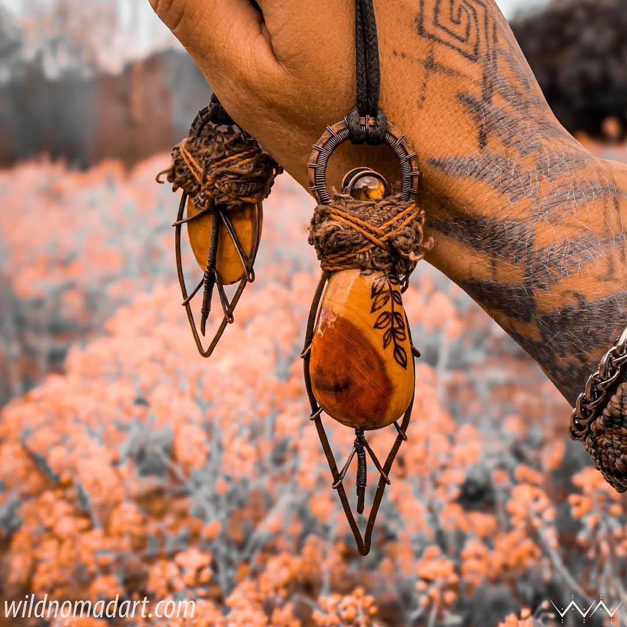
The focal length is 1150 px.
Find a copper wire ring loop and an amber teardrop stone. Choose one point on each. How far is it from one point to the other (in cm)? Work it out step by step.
Copper wire ring loop: at (343, 135), depth ≈ 29.9 cm
Amber teardrop stone: at (361, 351), depth ≈ 30.0 cm
Offset across the image ≈ 5.6 cm
Depth offset = 30.0 − 29.9 = 0.1 cm
Straight-line distance = √(offset across the image² + depth offset²) = √(5.6² + 0.1²) = 5.6 cm
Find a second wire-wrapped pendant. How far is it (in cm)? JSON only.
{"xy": [361, 308], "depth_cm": 29.9}
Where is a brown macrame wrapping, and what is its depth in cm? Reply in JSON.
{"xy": [220, 169], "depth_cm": 34.7}
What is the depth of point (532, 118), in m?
0.311
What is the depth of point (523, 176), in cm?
30.5
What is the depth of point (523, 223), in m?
0.304
